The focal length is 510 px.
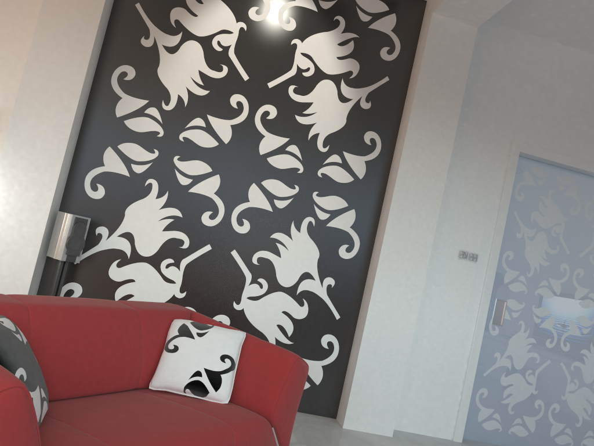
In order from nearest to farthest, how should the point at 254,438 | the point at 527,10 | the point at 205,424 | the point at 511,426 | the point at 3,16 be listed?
the point at 205,424
the point at 254,438
the point at 3,16
the point at 527,10
the point at 511,426

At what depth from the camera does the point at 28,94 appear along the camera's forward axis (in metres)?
3.58

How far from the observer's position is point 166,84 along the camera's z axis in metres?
3.93

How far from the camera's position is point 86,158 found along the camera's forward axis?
12.5 feet

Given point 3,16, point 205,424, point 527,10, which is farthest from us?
point 527,10

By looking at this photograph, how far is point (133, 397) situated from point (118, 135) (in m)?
2.17

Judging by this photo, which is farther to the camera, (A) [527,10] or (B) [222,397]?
(A) [527,10]

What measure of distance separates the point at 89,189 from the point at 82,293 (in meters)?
0.77

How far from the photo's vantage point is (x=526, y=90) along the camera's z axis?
443 cm

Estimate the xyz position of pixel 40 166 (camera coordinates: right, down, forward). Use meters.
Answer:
(-1.78, -0.39, 3.58)

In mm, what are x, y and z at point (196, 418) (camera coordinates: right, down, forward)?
(-427, 834, 2198)

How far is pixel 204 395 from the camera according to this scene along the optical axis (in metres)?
2.49

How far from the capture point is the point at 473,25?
415cm

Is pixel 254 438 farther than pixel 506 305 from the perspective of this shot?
No

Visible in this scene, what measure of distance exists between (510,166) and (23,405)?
159 inches

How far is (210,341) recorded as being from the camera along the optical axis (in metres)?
2.63

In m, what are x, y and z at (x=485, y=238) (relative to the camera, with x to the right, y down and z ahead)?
(1.58, 0.13, 4.32)

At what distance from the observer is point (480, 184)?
433 cm

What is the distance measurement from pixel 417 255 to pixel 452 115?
1.15 meters

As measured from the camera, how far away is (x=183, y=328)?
8.76ft

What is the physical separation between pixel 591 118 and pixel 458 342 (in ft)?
7.57

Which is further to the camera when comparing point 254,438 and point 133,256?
point 133,256

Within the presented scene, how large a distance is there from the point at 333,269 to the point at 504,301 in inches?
61.4
